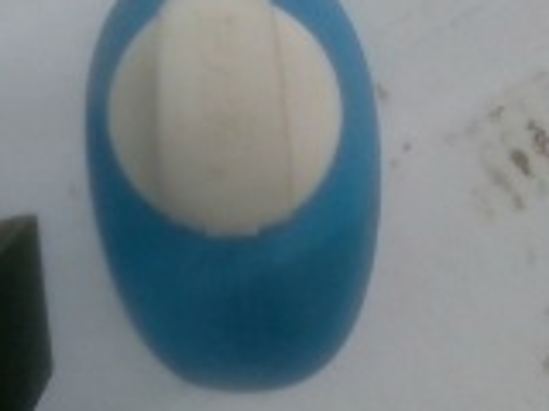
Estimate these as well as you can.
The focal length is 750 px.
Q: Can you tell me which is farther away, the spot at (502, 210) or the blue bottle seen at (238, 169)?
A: the spot at (502, 210)
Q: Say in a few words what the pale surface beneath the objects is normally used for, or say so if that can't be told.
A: can't be told from the photo
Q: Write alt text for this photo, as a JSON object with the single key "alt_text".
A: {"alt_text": "A blue rounded object with a cream circular part, on a whitish surface with brown marks, and a dark object at the left edge."}
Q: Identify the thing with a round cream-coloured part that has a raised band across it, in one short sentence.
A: It is a smooth, oval blue plastic-looking object, possibly a container with a cap or a device with a knob.
